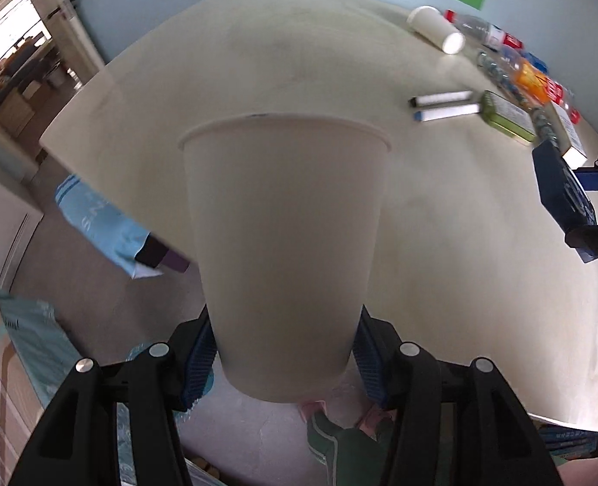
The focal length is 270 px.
Locate the table with one point.
435,269

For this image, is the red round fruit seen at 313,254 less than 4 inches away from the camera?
Not in view

Where in the image do you see a white paper cup, and how far from the camera (in inches)?
284,248, 2.8 inches

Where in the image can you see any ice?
No ice in view

